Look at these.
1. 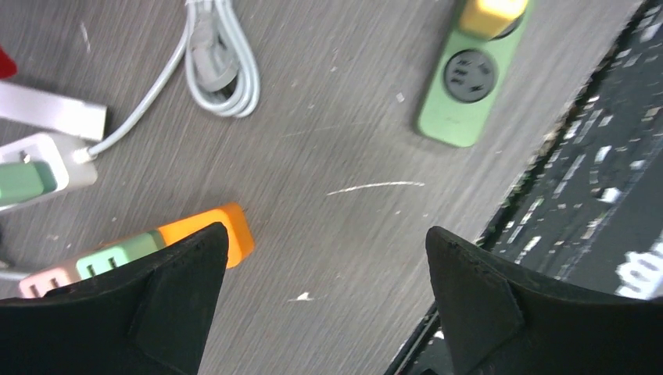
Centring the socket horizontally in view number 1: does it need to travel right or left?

left

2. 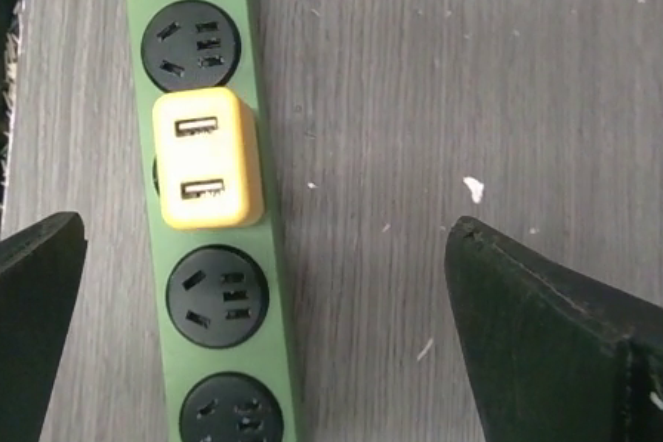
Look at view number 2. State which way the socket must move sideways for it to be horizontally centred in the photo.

right

